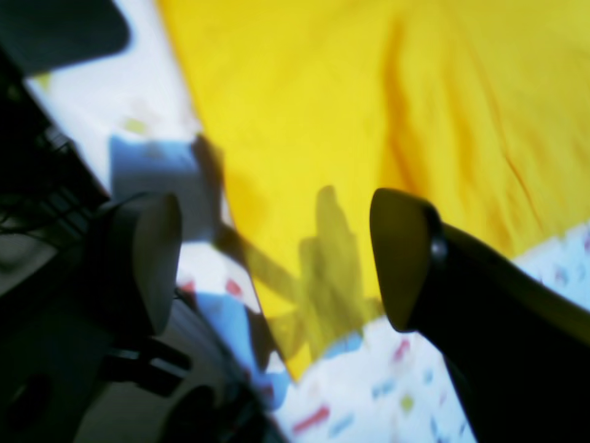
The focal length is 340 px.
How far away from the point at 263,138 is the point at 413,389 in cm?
16.5

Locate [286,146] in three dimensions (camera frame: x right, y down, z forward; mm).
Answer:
(-4, -34, 155)

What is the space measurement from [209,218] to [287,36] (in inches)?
3.48

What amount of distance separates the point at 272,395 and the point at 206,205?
9.6cm

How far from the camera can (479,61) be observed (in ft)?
0.656

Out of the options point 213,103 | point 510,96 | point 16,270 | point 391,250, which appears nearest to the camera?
point 391,250

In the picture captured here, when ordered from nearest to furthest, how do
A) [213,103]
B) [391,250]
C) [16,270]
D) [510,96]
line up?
[391,250] → [213,103] → [510,96] → [16,270]

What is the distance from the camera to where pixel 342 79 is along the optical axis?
0.537 ft

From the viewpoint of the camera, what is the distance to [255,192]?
0.150 metres

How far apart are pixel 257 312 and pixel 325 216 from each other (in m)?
0.056

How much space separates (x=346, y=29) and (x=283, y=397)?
17.9 cm

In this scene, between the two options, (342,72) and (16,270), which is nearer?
(342,72)

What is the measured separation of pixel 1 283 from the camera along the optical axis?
2.300 feet

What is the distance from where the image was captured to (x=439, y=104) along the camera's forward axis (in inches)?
7.47

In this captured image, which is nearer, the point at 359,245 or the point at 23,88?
the point at 23,88

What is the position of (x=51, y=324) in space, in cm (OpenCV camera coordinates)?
(-4.5, 1.9, 5.9)

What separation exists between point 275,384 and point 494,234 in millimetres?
160

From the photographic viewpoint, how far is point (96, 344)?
0.072 m

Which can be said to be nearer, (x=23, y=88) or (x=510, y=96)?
(x=23, y=88)

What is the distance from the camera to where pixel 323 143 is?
0.533ft

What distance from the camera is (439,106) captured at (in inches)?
7.47

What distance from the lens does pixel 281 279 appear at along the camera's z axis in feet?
0.521

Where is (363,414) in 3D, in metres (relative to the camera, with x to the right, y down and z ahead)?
(0.037, 0.104, 0.185)
